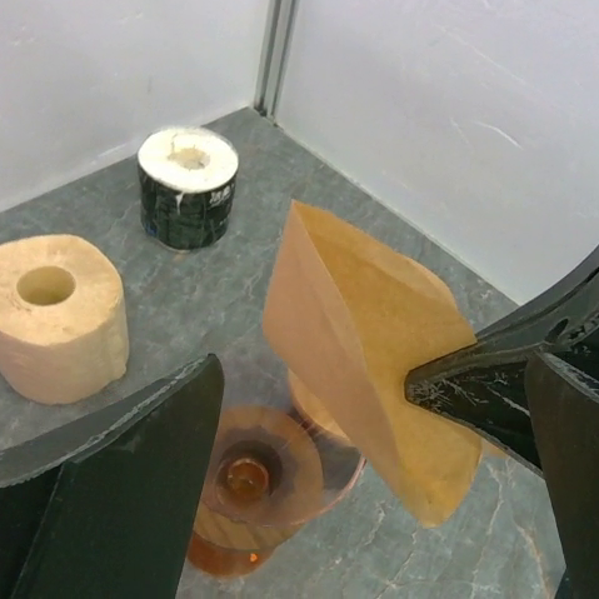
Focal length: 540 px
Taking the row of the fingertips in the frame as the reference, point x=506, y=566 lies below it.
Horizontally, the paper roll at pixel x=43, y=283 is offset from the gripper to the left.
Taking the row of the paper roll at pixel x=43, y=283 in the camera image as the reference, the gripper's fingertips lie below it.
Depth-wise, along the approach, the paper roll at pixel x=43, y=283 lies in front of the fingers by 216 mm.
